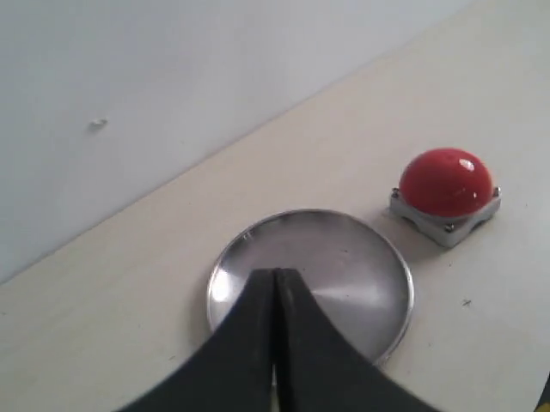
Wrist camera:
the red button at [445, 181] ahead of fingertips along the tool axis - 291 mm
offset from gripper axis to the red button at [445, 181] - right 167 mm, then down 69 mm
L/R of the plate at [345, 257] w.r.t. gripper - right
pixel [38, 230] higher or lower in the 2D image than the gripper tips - higher
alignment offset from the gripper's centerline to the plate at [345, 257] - right 74 mm, then down 155 mm
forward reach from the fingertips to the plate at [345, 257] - 291 mm
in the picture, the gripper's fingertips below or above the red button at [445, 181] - below
